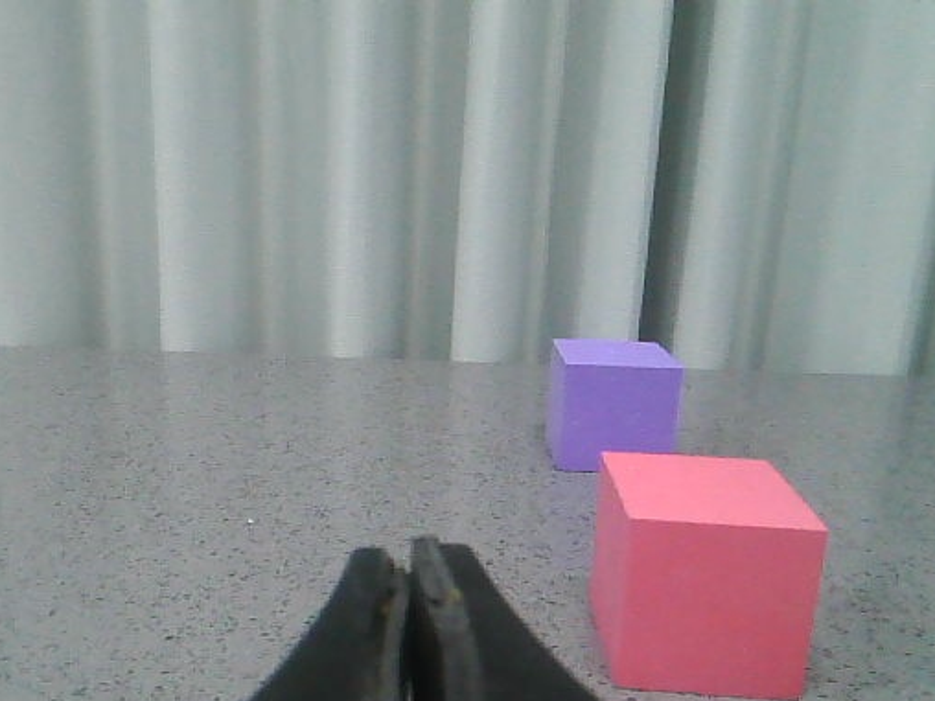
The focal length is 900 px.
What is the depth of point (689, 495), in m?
0.298
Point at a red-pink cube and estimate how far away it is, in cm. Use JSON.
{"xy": [709, 552], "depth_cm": 28.1}
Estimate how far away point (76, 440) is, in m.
0.511
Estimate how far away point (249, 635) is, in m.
0.321
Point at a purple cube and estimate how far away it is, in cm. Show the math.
Location: (615, 390)
Endpoints: (549, 404), (678, 404)
Apparent span = 678 - 549 = 129 px
Physical span ~ 6.8 cm
Depth = focal length * physical span / apparent span = 900 * 6.8 / 129 = 47.4 cm
